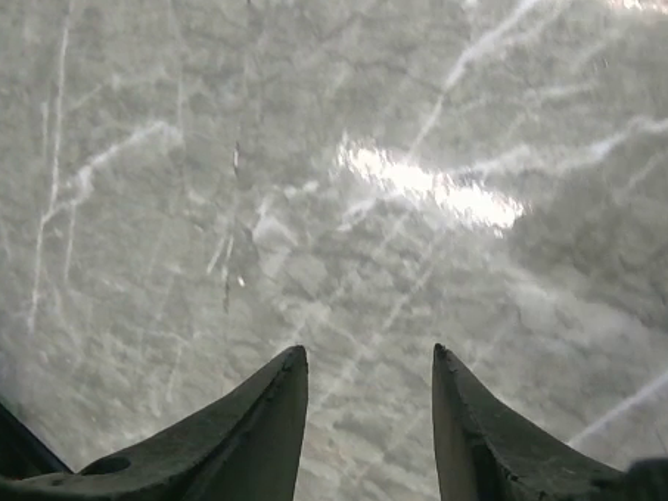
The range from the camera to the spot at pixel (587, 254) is 16.5 centimetres.
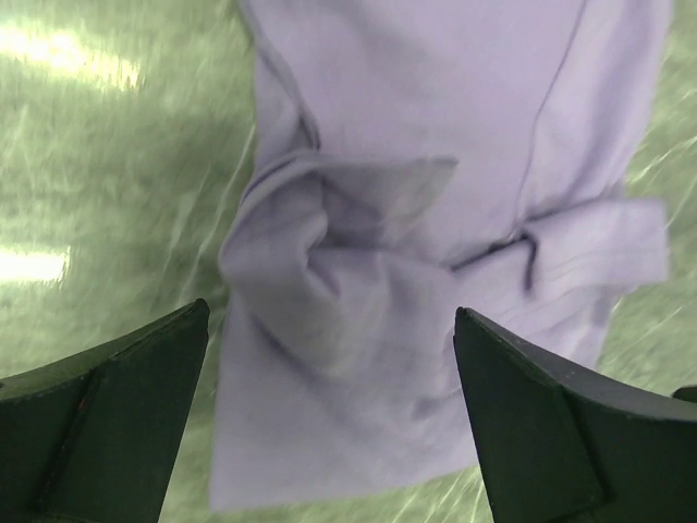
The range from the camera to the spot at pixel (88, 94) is 14.8 centimetres.
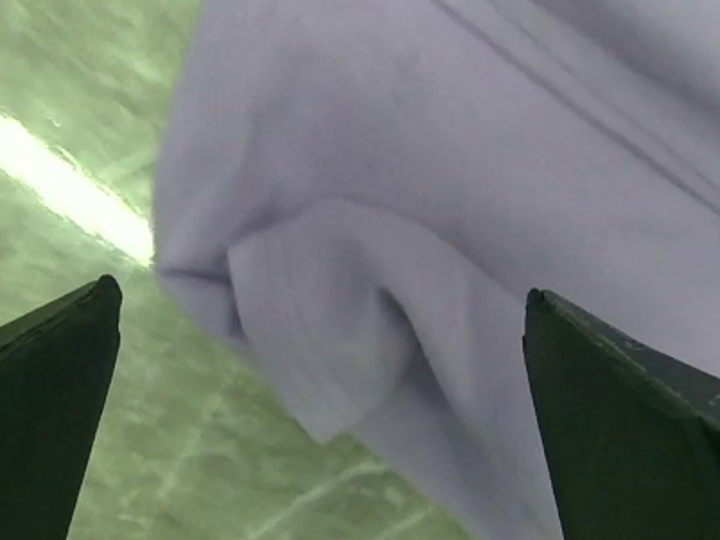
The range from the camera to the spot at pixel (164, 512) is 25.2 centimetres.
